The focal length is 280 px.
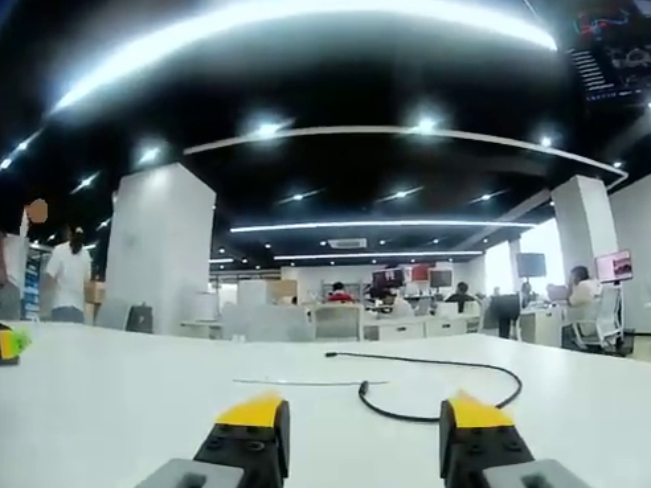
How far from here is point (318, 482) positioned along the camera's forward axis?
158 mm

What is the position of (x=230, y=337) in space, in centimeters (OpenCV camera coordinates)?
(-43.4, 41.0, 115.8)

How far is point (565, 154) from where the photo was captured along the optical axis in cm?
240.3

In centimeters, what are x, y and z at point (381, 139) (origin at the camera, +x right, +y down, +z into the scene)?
(63.7, -125.4, 312.1)

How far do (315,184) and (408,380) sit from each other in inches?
157.23

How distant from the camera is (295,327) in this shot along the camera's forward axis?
130.0cm

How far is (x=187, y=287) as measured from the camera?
9.796ft

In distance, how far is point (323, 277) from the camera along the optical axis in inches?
218.89

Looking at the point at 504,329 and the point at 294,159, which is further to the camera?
the point at 294,159

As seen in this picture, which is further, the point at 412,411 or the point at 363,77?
the point at 363,77

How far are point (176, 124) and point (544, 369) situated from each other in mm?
3548

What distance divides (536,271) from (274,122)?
12.980ft

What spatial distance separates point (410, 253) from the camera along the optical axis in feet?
17.75

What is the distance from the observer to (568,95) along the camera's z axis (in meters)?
1.75

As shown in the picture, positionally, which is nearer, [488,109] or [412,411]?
[412,411]

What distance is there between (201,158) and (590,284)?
16.027 feet

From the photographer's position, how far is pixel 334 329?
2.29 m

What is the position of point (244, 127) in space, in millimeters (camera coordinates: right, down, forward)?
(-951, -1323, 2904)

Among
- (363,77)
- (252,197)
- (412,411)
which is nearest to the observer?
(412,411)

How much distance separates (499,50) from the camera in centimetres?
158.9

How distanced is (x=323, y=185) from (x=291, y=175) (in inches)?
21.89

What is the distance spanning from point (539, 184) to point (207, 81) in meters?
4.86

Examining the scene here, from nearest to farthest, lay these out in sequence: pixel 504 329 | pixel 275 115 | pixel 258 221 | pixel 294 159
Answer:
1. pixel 504 329
2. pixel 275 115
3. pixel 294 159
4. pixel 258 221
